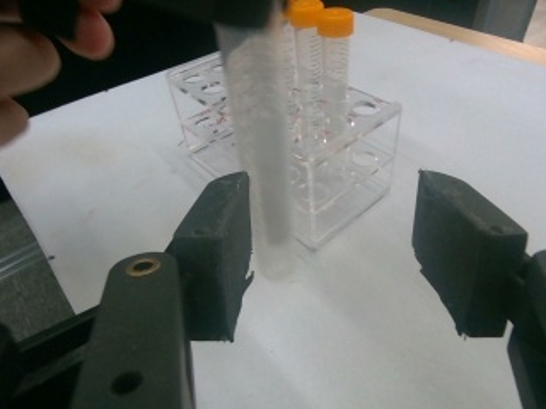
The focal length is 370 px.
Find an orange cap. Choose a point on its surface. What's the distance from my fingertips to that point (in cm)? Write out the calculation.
Where the fingertips would meet: pixel (336, 225), depth ≈ 11.2 cm
Orange cap: pixel (335, 21), depth ≈ 20.3 cm
Ahead = object depth - fingertip depth = 20.3 - 11.2 = 9.1 cm
Right of the fingertips ≈ 0.7 cm
Down from the fingertips ≈ -10.7 cm
Distance = sqrt(ahead^2 + right^2 + down^2) = sqrt(9.1^2 + 0.7^2 + (-10.7)^2) = 14.1 cm
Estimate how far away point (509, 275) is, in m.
0.077
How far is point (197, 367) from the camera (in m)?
0.191
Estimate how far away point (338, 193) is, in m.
0.230
